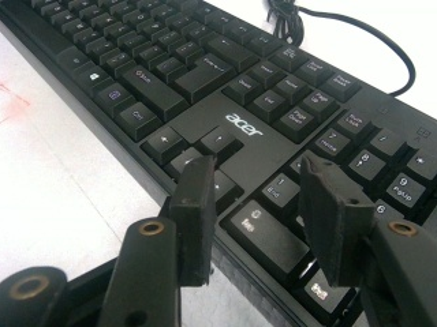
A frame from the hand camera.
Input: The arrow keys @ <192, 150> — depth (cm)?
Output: 14.6 centimetres.
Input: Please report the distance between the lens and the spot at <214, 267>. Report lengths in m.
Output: 0.131 metres.
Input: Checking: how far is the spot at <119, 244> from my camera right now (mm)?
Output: 140 millimetres.
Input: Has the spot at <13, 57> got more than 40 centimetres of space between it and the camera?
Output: No.
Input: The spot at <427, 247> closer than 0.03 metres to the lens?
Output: No.
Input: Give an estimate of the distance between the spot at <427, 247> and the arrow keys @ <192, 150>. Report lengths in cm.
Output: 10.6 centimetres.
